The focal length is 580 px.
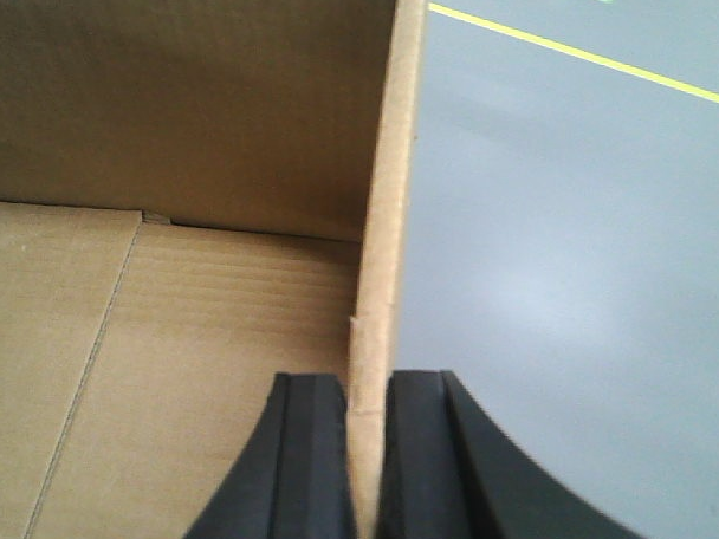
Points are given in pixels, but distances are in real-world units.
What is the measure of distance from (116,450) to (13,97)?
17.1 cm

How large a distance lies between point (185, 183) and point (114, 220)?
0.217ft

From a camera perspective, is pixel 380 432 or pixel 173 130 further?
pixel 173 130

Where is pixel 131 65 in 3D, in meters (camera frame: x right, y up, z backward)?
(-0.090, 0.081, -0.230)

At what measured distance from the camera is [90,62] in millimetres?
230

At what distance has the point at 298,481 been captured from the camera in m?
0.080

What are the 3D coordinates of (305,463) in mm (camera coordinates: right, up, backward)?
(-8, -27, -83)

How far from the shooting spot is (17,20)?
22.0cm

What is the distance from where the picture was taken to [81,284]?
33.2 cm

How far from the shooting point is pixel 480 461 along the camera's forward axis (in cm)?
7.8

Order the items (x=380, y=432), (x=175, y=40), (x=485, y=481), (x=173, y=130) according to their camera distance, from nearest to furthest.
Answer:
(x=485, y=481) < (x=380, y=432) < (x=175, y=40) < (x=173, y=130)

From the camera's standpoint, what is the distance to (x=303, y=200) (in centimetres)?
30.8

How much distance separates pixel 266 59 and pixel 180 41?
3.4 cm

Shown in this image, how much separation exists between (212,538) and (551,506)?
39 millimetres

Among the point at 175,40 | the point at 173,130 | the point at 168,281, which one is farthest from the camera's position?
the point at 168,281

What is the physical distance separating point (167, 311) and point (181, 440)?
0.232ft

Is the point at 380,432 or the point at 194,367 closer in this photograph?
the point at 380,432

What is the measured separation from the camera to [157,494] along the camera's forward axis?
28.0cm

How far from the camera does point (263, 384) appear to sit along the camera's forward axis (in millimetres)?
300

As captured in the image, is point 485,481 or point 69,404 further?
point 69,404

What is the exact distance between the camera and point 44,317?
32.2 cm

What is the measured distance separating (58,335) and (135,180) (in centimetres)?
9.3

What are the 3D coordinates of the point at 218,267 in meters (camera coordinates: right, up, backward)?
(-0.082, 0.001, -0.337)
